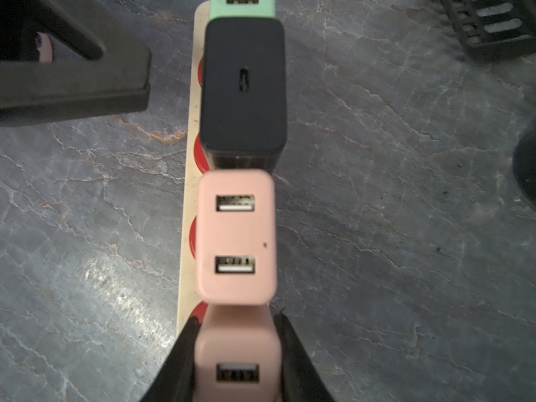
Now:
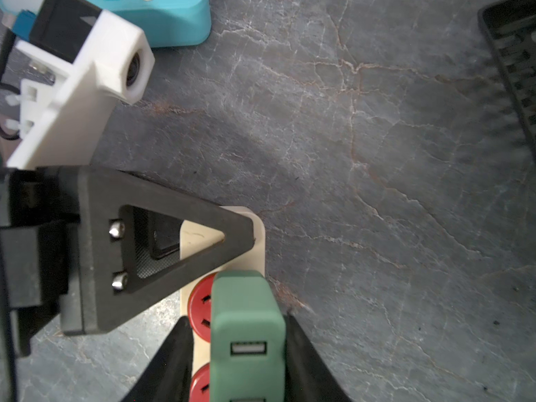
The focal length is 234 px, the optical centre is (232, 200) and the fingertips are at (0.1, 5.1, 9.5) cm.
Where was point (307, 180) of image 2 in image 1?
[287, 76]
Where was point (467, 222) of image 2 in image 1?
[418, 112]
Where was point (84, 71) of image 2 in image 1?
out of view
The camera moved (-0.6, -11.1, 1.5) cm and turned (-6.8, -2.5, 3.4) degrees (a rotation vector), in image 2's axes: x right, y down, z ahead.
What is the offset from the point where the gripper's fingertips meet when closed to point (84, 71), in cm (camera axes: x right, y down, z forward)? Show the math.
In image 1: out of view, so can't triangulate
Estimated depth ≈ 10.6 cm
Right of the camera ≈ -6.8 cm
Down from the camera ≈ -5.5 cm
Offset = (right, down, depth) - fingertips = (-6.8, -5.5, 10.6) - (0.1, 5.1, 9.5) = (-6.9, -10.6, 1.1) cm
Between the fingers? no
